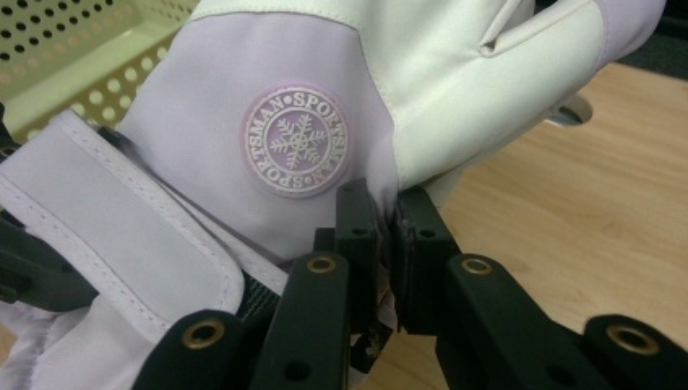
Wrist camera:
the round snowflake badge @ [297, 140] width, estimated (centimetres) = 2.7
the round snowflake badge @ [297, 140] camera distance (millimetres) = 92
